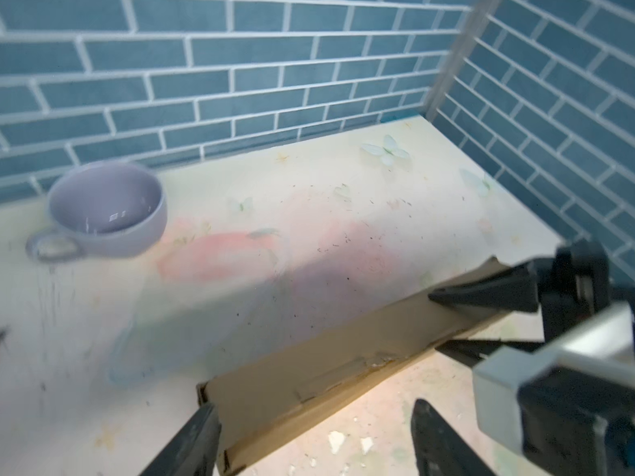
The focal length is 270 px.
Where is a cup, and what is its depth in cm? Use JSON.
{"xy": [107, 213], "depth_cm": 36.5}
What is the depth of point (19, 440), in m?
0.26
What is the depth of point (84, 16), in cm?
31.6
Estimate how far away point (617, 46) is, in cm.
49.0
